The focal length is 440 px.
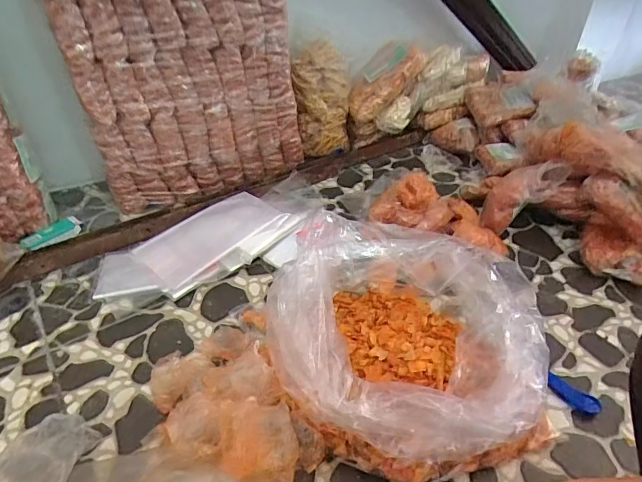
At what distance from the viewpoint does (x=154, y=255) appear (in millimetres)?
836

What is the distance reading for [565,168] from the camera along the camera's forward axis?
839 mm

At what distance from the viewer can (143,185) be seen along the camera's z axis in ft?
3.063

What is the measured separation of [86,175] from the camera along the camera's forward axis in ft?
3.324

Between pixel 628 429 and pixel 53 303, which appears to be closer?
pixel 628 429

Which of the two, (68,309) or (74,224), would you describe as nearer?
(68,309)

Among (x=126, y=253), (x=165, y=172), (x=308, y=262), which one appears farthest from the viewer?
(x=165, y=172)

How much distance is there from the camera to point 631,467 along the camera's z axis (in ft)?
1.918

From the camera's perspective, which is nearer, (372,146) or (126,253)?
(126,253)

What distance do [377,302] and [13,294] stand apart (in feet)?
2.105

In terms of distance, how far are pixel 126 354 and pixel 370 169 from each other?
719 millimetres

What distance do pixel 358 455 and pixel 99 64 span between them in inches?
30.26

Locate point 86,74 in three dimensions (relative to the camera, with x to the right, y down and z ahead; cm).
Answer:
(-41.5, -29.5, 77.4)

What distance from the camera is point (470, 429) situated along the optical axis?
0.503 m

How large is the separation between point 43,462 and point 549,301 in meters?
0.830

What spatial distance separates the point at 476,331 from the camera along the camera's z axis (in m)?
0.595

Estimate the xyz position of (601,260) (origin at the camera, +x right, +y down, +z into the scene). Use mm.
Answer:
(523, 36, 820)

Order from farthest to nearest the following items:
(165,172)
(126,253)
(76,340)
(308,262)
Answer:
(165,172)
(126,253)
(76,340)
(308,262)

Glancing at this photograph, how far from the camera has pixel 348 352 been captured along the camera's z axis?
24.70 inches

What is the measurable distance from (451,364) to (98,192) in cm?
84.0

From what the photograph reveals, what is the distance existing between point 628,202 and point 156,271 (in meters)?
0.883

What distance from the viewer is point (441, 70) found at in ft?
3.263

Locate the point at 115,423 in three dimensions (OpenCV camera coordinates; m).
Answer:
(-0.292, 0.260, 0.617)
